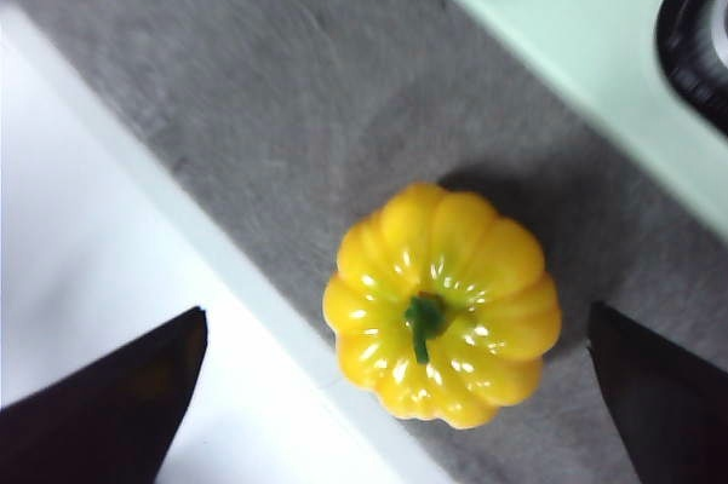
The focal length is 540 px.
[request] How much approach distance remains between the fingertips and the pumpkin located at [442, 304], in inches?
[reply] 1.9 in.
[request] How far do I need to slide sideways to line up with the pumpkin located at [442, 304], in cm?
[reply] Right: 1.4 cm.
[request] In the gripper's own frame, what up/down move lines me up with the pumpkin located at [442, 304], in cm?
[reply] Down: 2.6 cm.
